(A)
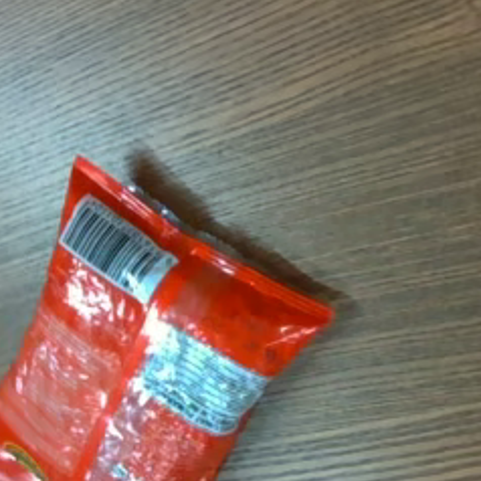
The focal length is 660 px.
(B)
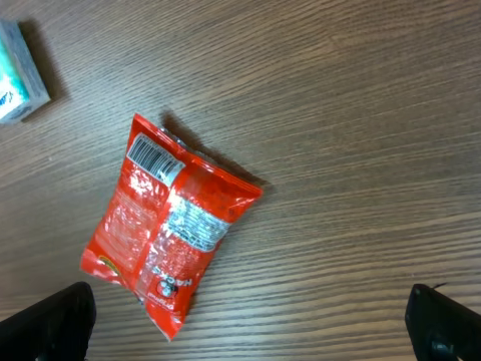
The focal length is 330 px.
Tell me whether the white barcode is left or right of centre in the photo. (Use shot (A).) left
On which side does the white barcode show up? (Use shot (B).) left
